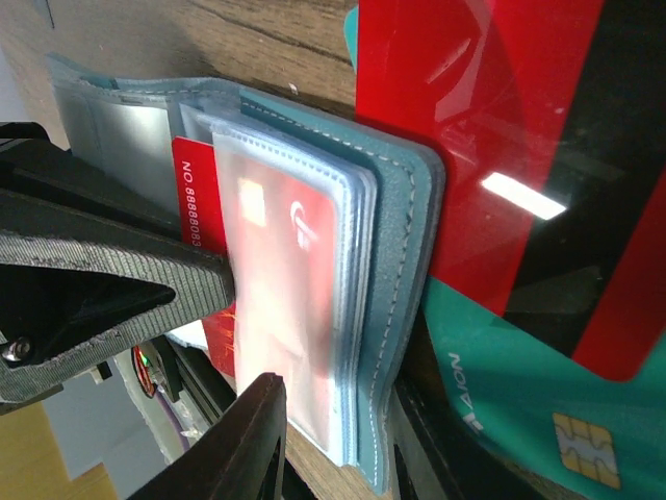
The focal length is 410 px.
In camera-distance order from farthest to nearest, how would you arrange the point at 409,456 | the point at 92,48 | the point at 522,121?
the point at 92,48 → the point at 409,456 → the point at 522,121

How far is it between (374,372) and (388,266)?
0.028 m

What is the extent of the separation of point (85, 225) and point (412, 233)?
0.083 m

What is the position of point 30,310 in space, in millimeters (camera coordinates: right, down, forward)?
(-86, 18, 115)

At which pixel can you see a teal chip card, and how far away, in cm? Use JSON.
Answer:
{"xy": [510, 406], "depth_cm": 7.1}

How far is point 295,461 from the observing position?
18.2 cm

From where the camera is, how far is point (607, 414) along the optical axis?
0.058m

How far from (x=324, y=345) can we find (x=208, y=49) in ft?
0.268

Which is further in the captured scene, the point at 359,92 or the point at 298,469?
the point at 298,469

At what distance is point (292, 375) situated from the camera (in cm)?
10.9

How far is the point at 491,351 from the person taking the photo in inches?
2.75

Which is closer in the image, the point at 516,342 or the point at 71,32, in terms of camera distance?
the point at 516,342

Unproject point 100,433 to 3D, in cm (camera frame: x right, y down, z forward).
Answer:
(-189.1, 150.6, 329.4)

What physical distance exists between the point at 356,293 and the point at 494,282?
2.7 cm

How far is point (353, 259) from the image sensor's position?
7.6 centimetres

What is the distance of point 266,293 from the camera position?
10.3 cm

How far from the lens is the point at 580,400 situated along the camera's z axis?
0.197ft

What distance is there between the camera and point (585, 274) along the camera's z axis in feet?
0.172
